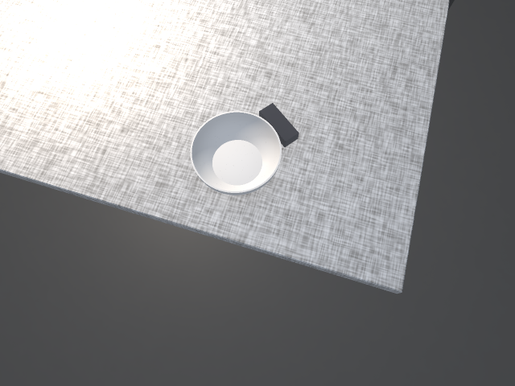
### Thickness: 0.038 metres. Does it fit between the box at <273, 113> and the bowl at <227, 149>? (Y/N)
N.

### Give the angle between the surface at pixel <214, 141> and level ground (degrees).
40°.

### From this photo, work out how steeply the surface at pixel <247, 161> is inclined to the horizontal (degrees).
0°.

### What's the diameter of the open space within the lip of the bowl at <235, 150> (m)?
0.172 metres.

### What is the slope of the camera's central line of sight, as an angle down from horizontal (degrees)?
70°.

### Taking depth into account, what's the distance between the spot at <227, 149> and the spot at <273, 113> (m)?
0.124 metres.

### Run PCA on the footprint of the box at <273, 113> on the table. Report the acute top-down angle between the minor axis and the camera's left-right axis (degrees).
36°.

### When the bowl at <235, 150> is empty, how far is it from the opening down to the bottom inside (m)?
0.054 metres.

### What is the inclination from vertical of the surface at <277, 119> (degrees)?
90°.

